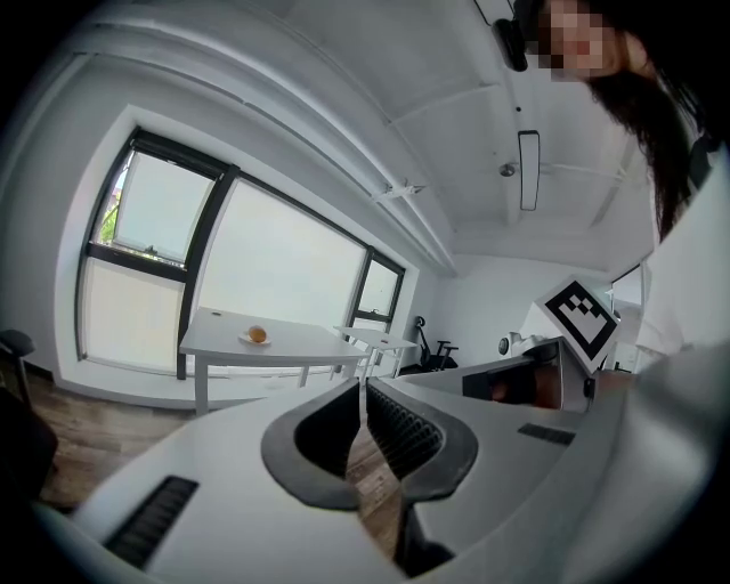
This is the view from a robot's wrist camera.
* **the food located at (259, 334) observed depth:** 0.62 m
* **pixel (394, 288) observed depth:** 2.34 m
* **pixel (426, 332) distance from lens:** 2.76 m
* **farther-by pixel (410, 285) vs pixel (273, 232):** 1.10 m
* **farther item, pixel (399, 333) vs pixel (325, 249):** pixel (399, 333)
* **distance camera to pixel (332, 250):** 1.64 m
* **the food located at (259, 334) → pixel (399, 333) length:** 1.96 m
